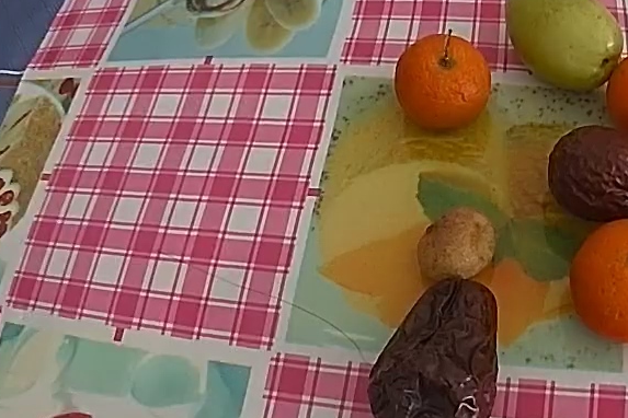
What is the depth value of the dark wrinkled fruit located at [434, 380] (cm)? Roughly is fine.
18 cm
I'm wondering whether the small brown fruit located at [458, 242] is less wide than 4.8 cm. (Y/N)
Y
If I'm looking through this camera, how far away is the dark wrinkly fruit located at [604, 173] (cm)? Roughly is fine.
20 cm
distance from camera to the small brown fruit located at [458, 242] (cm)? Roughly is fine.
21 cm
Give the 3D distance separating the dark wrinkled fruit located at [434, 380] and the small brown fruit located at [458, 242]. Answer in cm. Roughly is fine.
5 cm
